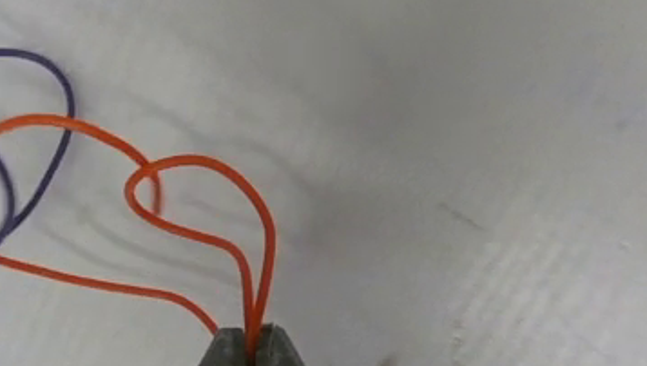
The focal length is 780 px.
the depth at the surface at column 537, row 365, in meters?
0.175 m
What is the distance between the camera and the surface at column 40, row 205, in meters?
0.181 m
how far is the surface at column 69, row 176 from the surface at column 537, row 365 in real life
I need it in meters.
0.115 m
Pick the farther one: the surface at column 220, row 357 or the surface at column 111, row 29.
the surface at column 111, row 29
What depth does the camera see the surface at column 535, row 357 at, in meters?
0.175 m
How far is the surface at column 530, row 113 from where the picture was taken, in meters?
0.173 m
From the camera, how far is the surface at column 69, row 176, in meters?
0.181 m
